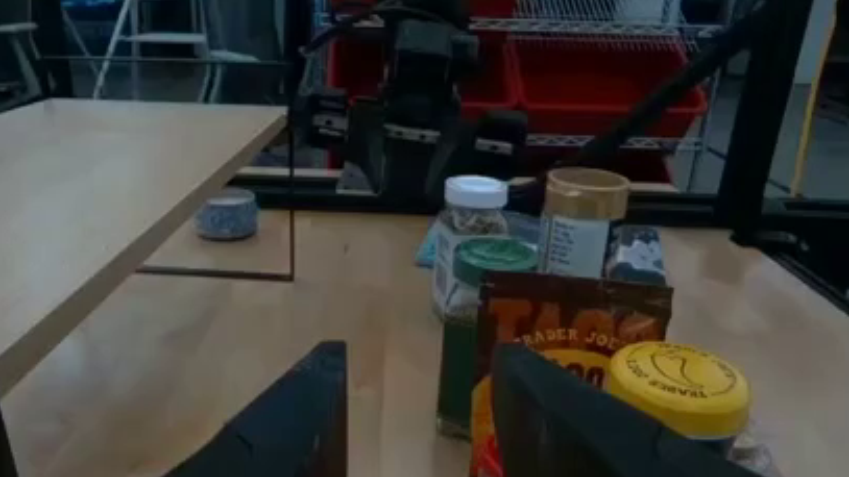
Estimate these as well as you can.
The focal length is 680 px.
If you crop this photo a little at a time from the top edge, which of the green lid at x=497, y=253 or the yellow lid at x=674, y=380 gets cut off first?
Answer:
the green lid
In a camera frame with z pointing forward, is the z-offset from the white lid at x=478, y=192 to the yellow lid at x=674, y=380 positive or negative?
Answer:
negative
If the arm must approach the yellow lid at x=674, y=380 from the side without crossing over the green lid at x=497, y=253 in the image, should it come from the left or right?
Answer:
right
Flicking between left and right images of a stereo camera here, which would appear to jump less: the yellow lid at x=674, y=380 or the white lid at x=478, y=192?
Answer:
the white lid
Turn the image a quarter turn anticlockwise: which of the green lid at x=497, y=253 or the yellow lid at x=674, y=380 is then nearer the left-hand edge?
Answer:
the green lid
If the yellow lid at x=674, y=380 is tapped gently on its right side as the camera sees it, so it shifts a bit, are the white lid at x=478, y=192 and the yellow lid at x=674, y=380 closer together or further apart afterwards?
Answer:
closer together
